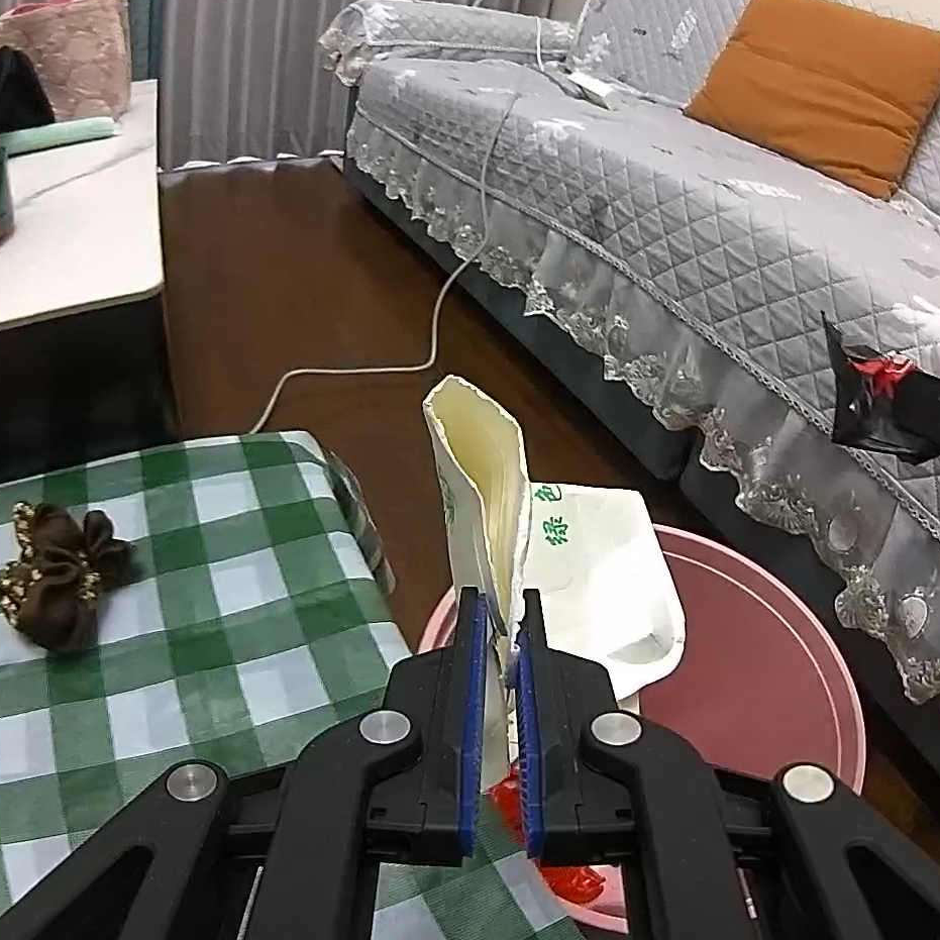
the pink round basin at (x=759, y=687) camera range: 36.8 centimeters
